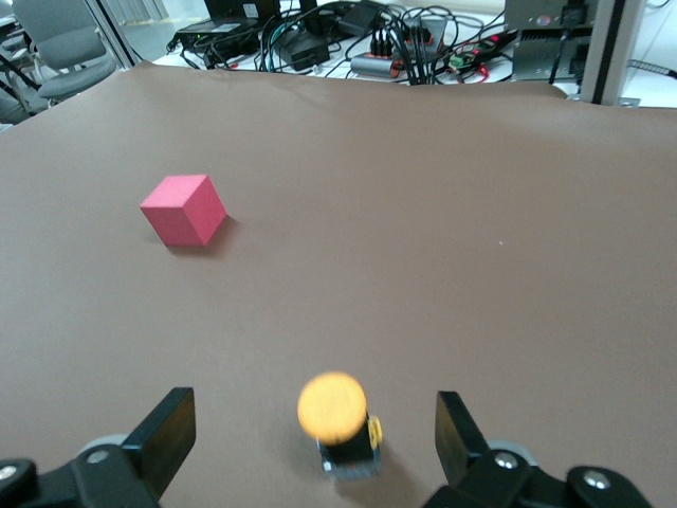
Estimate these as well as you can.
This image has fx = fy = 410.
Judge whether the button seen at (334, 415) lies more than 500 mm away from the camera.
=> nope
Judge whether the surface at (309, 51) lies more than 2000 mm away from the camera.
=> nope
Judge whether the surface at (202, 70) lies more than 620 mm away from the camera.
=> yep
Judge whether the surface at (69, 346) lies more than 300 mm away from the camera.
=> yep
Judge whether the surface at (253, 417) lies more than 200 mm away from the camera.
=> yep
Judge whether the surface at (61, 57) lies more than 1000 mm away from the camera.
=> yep
